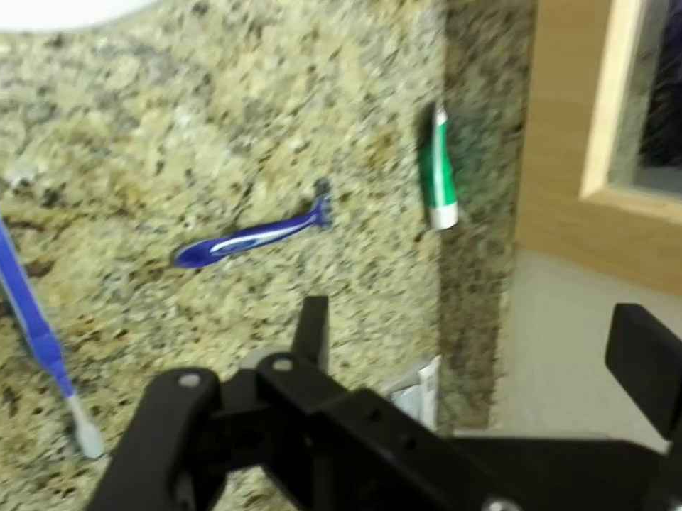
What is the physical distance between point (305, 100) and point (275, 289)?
0.139m

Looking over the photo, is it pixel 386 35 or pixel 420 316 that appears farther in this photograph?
pixel 420 316

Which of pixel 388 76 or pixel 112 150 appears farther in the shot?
pixel 388 76

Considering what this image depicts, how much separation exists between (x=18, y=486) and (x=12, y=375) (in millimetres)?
72

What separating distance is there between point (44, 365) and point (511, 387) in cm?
45.0

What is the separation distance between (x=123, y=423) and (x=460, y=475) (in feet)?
1.045

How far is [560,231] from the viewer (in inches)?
17.30

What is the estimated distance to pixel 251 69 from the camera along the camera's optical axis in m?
0.326

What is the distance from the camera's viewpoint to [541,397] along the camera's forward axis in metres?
0.538

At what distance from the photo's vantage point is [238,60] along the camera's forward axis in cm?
31.8

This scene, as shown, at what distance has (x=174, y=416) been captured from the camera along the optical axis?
0.322 ft

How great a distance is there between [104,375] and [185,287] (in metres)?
0.069

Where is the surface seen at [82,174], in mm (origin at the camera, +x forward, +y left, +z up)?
(279, 132, 41)

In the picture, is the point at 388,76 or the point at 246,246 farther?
the point at 388,76

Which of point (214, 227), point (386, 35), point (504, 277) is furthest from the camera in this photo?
point (504, 277)

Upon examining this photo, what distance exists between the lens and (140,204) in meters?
0.305

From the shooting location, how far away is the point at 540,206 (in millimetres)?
445

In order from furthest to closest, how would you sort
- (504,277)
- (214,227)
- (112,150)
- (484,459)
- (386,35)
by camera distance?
(504,277) → (386,35) → (214,227) → (112,150) → (484,459)

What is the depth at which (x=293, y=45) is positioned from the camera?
0.341m

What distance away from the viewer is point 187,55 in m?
0.297

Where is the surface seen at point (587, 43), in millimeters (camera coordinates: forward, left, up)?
(372, -181, 156)

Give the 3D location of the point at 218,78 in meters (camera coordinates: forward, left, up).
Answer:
(0.313, 0.071, 0.104)

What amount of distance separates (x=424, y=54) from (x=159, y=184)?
0.816 feet
